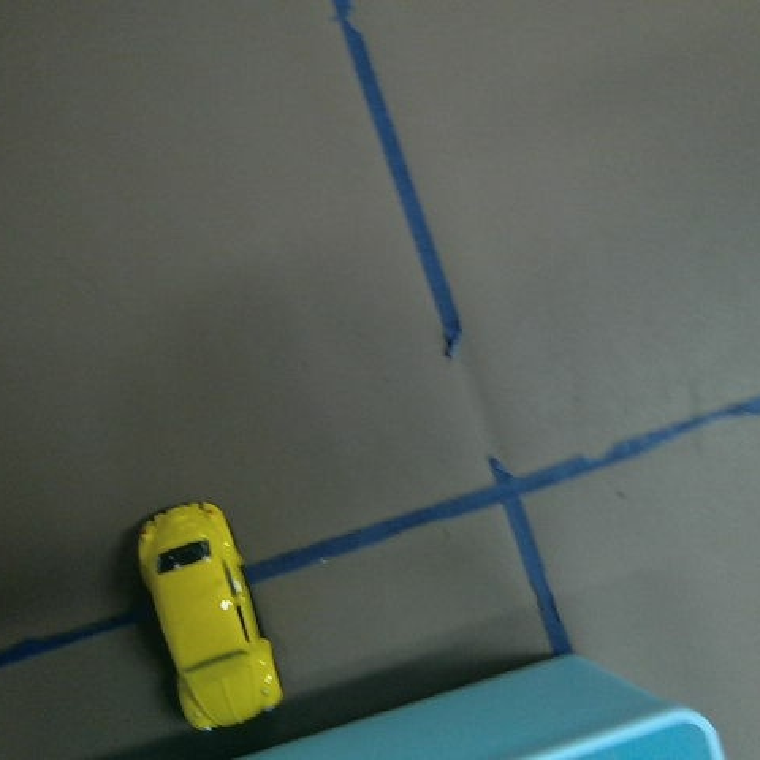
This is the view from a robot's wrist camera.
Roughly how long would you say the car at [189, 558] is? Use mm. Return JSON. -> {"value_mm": 107}
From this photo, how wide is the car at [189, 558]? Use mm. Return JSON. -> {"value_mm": 42}
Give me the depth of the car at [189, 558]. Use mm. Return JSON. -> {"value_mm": 343}
